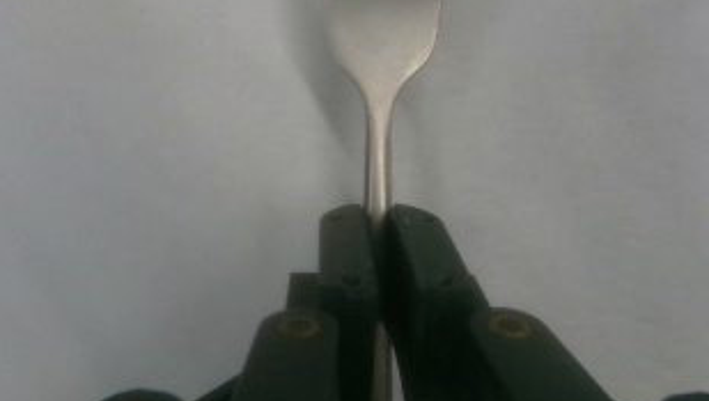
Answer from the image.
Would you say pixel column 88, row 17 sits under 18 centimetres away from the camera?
Yes

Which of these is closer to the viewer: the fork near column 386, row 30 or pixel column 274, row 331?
Pretty sure it's pixel column 274, row 331.

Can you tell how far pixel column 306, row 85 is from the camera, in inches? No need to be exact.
The camera is 5 inches from pixel column 306, row 85.

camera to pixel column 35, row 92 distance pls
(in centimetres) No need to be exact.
Depth: 12 centimetres.

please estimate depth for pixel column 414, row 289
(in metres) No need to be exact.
Its depth is about 0.07 metres.

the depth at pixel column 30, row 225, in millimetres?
Estimated at 119 millimetres.

